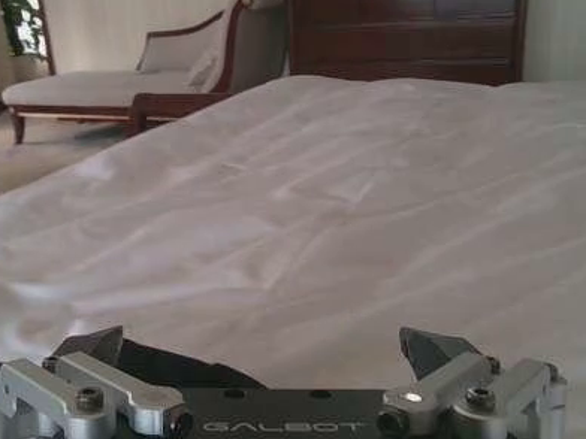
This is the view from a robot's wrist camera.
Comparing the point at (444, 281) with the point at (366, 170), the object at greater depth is the point at (366, 170).
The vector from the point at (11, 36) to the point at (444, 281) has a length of 538.7 centimeters.
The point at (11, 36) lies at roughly 492.0 centimeters from the camera.
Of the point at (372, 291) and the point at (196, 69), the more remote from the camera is the point at (196, 69).
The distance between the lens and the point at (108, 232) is 65.2 centimeters.
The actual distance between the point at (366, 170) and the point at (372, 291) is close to 32.3 centimeters.
